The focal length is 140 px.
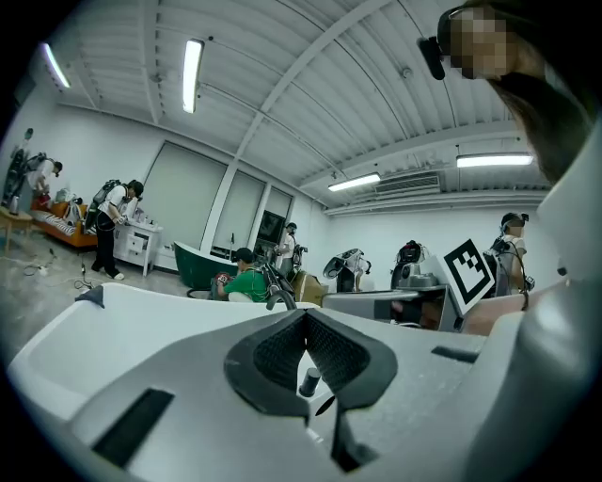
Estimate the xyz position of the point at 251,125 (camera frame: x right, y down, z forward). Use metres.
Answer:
(-0.771, -1.773, 1.788)

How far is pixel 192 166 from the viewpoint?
2318mm

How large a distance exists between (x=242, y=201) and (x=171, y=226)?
1.580 metres

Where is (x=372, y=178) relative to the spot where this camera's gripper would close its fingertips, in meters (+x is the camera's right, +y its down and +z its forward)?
(1.239, -1.125, 2.101)

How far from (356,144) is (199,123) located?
9.334 feet

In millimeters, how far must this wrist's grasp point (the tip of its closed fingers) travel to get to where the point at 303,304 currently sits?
1164

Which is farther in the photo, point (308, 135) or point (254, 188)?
point (254, 188)

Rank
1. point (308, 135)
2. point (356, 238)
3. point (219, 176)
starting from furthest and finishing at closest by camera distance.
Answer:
point (356, 238) → point (219, 176) → point (308, 135)

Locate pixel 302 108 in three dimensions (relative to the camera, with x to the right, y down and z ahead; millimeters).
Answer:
(14, -1783, 1523)

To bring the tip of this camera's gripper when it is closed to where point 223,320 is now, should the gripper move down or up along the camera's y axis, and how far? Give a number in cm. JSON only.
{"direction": "down", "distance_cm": 36.0}

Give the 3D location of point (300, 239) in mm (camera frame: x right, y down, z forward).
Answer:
(-23, -6, 3783)

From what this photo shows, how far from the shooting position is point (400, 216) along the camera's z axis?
9.370 ft

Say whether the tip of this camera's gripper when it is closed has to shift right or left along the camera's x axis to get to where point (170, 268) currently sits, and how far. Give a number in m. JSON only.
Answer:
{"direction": "left", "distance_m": 2.496}

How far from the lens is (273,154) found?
2.670 m

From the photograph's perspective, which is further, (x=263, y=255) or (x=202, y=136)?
(x=263, y=255)

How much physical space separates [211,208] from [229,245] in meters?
0.893

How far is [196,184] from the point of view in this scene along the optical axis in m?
2.429

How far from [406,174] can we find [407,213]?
3.420ft

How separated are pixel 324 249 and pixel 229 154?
142.51 inches

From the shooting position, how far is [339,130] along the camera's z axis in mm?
1769

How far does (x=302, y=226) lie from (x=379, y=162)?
2.372 m

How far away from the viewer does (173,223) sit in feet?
7.286

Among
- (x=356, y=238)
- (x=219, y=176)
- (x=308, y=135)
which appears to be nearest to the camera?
(x=308, y=135)

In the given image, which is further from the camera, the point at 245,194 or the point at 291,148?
the point at 245,194

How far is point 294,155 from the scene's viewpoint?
258.0 cm

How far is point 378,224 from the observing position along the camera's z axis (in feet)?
10.617

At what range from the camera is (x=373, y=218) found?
336.0 centimetres
